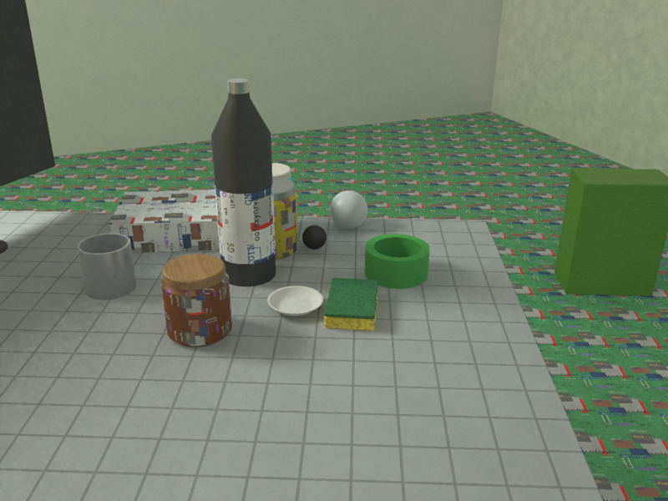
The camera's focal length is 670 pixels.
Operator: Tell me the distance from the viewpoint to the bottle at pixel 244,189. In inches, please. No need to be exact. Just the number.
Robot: 39
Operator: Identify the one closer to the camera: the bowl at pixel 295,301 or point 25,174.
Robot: bowl at pixel 295,301
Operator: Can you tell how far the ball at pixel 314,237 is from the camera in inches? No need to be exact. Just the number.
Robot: 45
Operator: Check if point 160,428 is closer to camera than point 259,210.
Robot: yes
